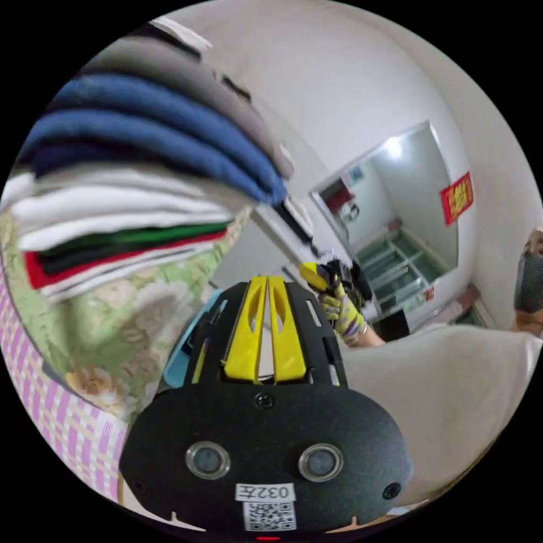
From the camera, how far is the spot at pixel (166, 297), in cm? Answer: 26.5 centimetres.
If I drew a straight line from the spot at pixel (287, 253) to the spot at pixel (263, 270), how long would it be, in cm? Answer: 24.0 centimetres.
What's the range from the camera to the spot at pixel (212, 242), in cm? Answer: 37.2 centimetres.
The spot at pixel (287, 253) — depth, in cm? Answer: 104.2 centimetres.
